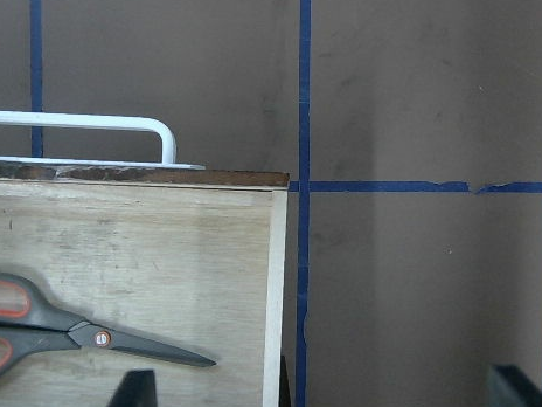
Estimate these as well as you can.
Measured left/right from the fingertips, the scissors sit 7.6 inches left.
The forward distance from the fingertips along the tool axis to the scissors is 8.5 inches.
